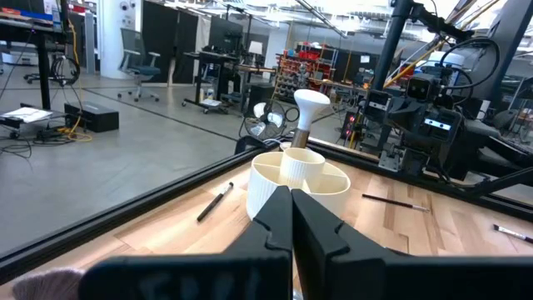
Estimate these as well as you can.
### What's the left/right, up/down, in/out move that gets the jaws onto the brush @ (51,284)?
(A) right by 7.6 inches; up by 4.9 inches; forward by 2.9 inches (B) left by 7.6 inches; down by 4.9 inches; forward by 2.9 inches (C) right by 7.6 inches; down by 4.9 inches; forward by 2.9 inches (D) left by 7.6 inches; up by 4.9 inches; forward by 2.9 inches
B

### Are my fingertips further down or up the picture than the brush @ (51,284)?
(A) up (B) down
A

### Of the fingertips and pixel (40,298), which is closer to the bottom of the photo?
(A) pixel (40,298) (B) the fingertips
A

